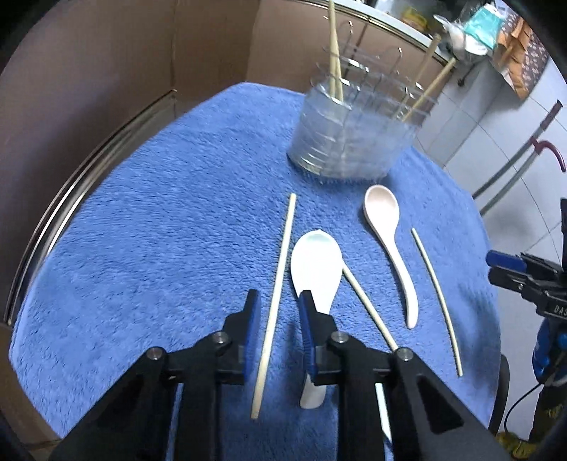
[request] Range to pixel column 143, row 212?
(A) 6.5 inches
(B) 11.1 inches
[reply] A
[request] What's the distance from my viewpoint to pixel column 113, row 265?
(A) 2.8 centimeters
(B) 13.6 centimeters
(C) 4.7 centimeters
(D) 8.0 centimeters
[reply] B
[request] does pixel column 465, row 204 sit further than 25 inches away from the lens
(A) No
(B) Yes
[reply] A
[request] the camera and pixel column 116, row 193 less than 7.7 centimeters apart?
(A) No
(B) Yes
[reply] A
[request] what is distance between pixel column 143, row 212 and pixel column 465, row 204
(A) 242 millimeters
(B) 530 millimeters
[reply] B
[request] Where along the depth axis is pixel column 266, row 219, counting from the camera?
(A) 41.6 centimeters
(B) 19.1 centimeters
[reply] B
